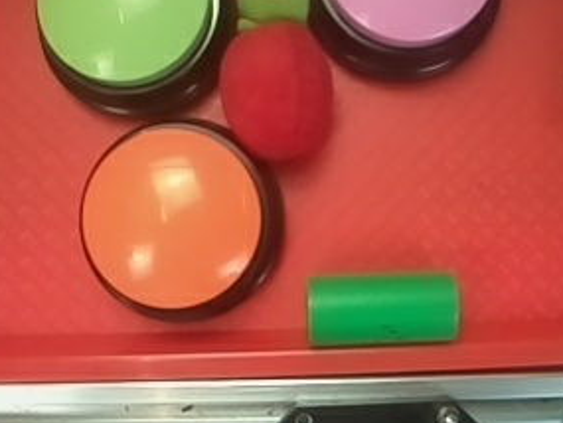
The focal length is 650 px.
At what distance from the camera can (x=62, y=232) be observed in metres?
0.315

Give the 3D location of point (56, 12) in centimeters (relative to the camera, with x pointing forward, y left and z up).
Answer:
(28.7, 9.7, 8.6)

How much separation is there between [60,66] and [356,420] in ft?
0.669

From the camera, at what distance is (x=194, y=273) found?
27.8cm

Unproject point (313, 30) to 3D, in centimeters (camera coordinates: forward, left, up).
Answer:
(30.1, -1.4, 8.3)

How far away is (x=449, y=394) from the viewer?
0.946 feet

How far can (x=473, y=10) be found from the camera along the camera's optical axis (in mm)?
278

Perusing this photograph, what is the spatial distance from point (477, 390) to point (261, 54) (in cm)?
17.6

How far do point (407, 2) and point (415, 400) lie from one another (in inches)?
6.86

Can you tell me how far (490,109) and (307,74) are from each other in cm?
9.1

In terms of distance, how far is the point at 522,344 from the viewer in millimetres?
282

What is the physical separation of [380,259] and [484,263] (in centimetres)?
4.9

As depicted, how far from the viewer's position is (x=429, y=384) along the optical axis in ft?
0.952

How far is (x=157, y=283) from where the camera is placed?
0.911 ft

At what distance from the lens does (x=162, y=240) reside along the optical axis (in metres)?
0.278

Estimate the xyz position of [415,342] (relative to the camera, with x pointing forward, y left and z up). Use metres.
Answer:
(0.287, -0.060, -0.059)

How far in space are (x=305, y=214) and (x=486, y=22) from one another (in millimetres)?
119

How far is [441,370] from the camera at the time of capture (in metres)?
0.285
